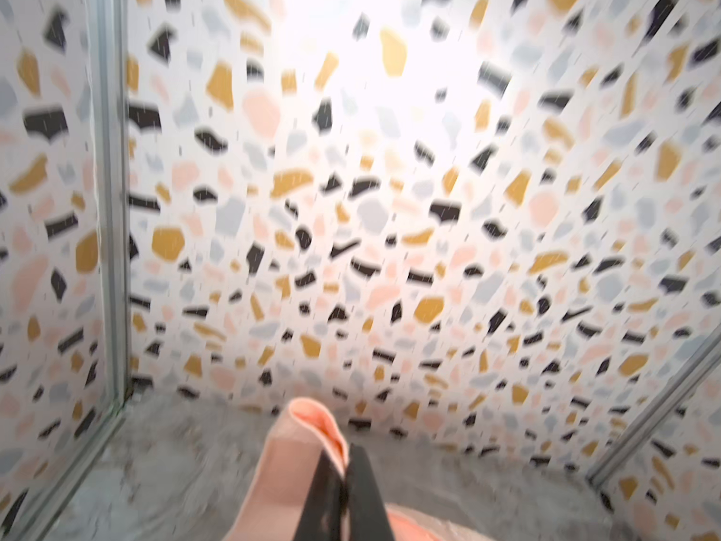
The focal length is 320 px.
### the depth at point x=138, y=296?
58.5 centimetres

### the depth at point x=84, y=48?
40.8 centimetres

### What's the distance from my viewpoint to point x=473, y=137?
53.2 centimetres

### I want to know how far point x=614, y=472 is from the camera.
83.5 centimetres

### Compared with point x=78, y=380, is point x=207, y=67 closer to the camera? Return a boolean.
true

